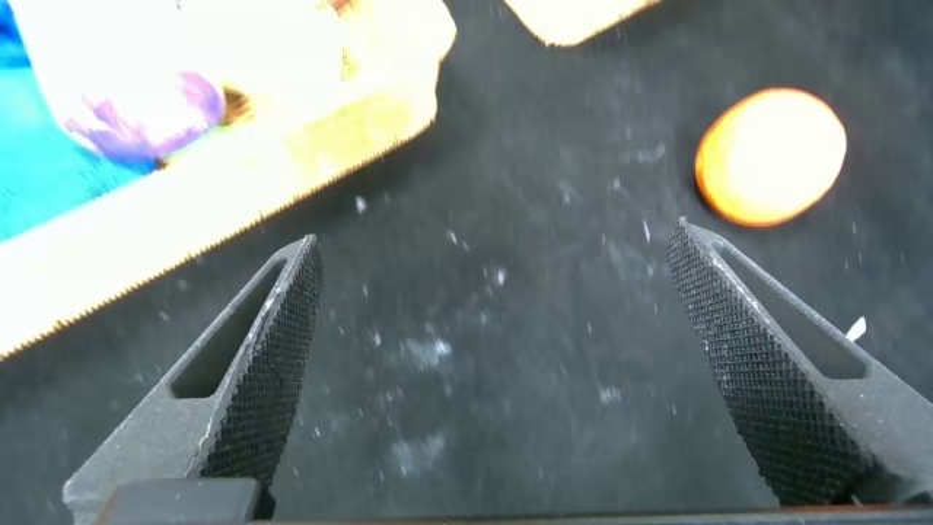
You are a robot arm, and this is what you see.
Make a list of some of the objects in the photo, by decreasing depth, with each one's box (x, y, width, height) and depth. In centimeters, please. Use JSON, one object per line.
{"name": "orange egg-shaped object", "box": [695, 88, 152, 138], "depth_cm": 25.3}
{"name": "purple ball", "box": [63, 71, 162, 91], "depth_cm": 20.8}
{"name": "pale yellow object", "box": [0, 0, 455, 359], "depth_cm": 19.2}

